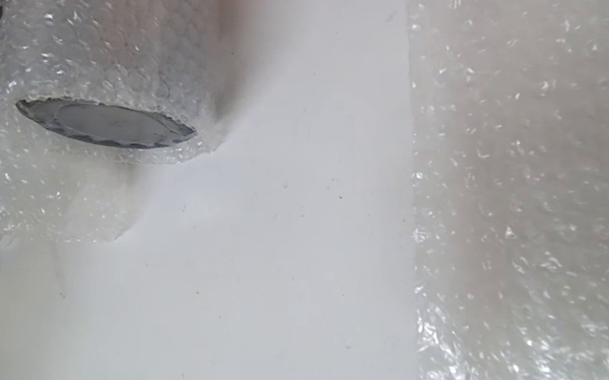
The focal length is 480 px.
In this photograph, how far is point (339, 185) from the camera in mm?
226

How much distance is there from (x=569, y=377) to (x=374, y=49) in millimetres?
150

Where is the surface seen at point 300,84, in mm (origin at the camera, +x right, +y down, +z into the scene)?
(0, -51, 255)

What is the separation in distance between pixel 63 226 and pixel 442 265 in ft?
0.88

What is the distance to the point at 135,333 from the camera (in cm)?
33.1

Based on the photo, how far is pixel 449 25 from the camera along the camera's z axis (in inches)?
7.77

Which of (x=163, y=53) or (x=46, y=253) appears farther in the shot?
(x=46, y=253)

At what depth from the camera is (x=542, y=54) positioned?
169 mm

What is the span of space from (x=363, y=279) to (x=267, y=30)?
0.15 meters

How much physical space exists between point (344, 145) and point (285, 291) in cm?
7.4

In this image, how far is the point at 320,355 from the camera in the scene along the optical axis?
0.714 ft

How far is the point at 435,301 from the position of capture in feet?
0.60

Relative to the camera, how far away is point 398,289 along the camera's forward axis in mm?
195

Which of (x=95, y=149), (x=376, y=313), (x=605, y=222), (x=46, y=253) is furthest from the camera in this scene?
(x=46, y=253)

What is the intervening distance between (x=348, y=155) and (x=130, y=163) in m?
0.19

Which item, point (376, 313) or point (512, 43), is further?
point (376, 313)

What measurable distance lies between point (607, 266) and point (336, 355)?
0.12 meters

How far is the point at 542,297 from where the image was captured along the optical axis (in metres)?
0.16

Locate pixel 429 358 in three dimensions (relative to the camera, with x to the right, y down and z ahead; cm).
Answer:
(4.9, 6.2, 18.0)

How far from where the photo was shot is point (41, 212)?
325 mm

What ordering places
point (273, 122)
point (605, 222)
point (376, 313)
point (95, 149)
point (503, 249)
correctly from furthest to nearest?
point (95, 149) → point (273, 122) → point (376, 313) → point (503, 249) → point (605, 222)

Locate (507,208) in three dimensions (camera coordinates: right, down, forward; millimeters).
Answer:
(74, 6, 169)

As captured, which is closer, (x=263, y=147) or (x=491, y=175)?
(x=491, y=175)
